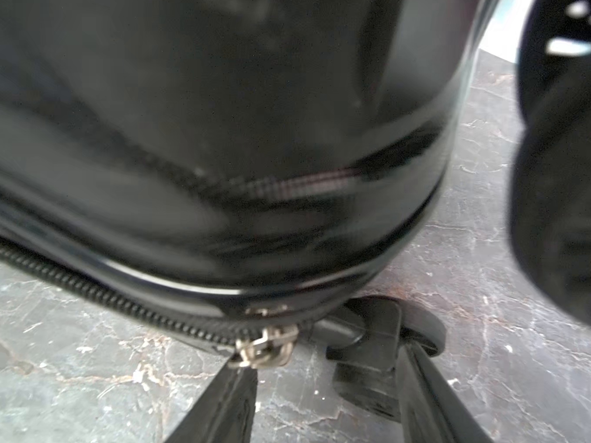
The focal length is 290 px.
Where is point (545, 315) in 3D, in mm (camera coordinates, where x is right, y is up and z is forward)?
(179, -62, 194)

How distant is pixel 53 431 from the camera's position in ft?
0.523

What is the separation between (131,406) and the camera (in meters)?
0.165

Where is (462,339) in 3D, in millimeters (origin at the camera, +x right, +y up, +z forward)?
(110, -72, 185)

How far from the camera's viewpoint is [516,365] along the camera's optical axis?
178 millimetres

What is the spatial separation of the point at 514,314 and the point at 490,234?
0.197 feet

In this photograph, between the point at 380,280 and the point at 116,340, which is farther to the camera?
the point at 380,280

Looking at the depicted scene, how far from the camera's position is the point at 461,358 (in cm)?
17.9

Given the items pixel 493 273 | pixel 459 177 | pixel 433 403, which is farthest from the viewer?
pixel 459 177

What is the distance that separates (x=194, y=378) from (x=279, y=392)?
0.047 m

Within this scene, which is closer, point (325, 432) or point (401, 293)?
point (325, 432)

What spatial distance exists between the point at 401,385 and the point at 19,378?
0.190 meters

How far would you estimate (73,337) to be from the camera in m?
0.180

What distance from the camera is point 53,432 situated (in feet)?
0.524

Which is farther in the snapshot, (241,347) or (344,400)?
(344,400)

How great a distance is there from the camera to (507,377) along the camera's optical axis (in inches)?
6.88

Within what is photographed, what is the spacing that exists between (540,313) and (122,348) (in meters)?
0.268

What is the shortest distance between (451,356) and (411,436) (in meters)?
0.119

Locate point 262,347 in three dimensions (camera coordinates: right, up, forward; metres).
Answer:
(-0.010, -0.038, 0.100)

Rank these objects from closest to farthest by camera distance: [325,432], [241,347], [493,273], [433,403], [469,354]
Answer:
1. [433,403]
2. [241,347]
3. [325,432]
4. [469,354]
5. [493,273]

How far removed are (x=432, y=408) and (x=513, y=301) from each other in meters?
0.181

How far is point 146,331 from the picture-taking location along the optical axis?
18.2 centimetres

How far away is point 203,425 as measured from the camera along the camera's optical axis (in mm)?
69
